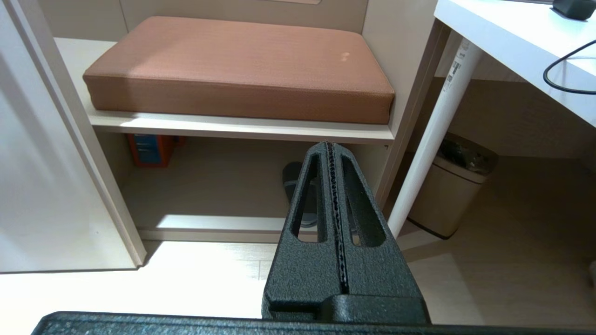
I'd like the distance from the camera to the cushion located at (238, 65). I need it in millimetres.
~689 millimetres
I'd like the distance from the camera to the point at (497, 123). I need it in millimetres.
~1294 millimetres
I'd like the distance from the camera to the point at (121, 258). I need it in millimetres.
~785 millimetres
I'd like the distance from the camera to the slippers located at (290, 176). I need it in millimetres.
~1017 millimetres
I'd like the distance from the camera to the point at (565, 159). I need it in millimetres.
~1415 millimetres
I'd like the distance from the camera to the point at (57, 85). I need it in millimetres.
~495 millimetres
